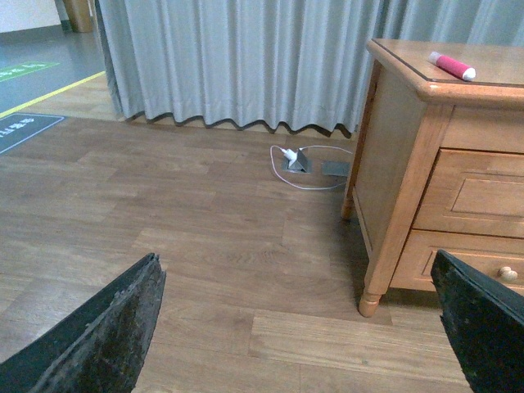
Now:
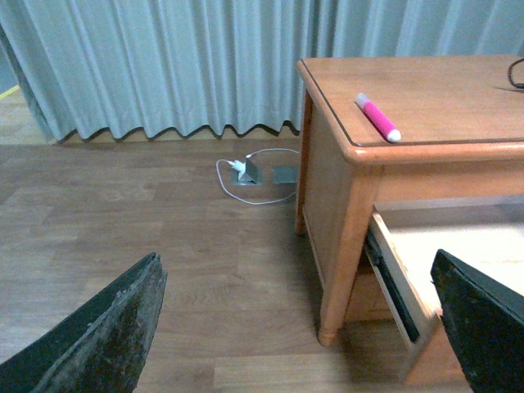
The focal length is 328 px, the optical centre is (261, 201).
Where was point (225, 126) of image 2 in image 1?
[279, 122]
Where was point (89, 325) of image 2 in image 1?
on the gripper
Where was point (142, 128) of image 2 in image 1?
[202, 117]
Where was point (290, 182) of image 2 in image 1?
[338, 175]
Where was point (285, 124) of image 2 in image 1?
[337, 127]
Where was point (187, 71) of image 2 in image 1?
[252, 65]
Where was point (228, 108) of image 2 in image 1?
[285, 105]
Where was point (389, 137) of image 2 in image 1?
[464, 75]
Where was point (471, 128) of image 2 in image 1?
out of view
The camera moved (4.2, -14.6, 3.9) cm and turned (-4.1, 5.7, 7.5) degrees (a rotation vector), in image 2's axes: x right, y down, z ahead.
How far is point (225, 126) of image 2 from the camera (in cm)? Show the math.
Match in image 1: (279, 122)
Lens distortion: small
With the camera's turn undone = (279, 122) rotated by (4.1, -5.7, -7.5) degrees = (234, 97)
Shift in y = 97 - 126 = -29 px
Pixels from centre = 97 - 201 = -104 px
Depth = (focal length * move down - pixels from centre * move ahead) / shift = (328 * (-14.6) - (-104) * 3.9) / (-29) = (-4788.8 - (-405.6)) / (-29) = -4383.2 / (-29) = 151.1 cm
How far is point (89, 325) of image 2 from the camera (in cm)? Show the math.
Match in image 1: it moves with the camera, so can't triangulate
Depth by eye: about 6.8 cm
